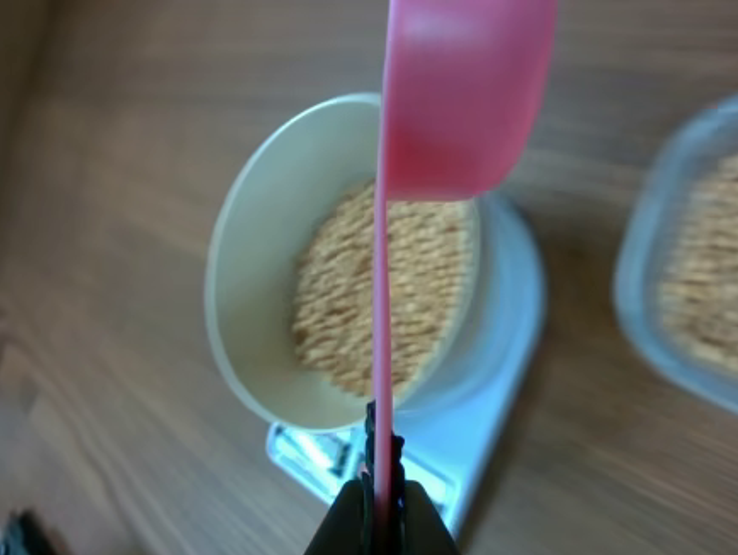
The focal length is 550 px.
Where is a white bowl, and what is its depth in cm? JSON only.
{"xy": [313, 160], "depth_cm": 32.6}
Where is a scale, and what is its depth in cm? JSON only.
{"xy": [449, 423], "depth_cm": 30.4}
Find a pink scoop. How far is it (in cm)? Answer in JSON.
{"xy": [487, 62], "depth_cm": 9.9}
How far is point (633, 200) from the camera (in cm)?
28.7
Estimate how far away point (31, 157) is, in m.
0.760
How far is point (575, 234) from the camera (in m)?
0.303
